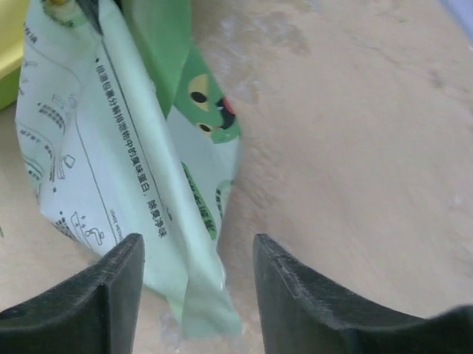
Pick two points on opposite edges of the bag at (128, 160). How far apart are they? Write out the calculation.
Physical size ≈ 15.2 cm
Endpoints: (25, 160), (237, 160)
Apparent size = 237 - 25 = 212 px
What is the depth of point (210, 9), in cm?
39.8
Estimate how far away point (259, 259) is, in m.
0.132
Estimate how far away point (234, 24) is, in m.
0.399
